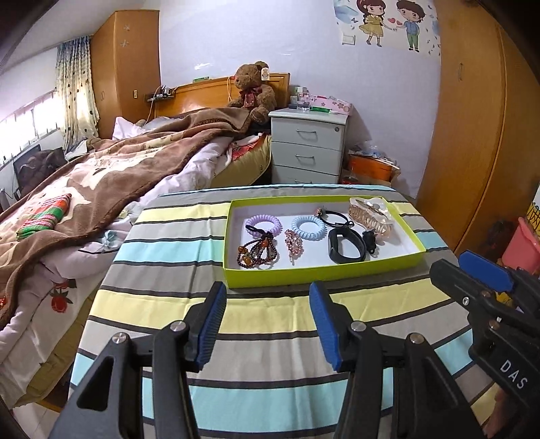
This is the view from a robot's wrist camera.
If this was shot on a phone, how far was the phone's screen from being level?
54 deg
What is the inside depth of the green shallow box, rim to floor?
3.1 cm
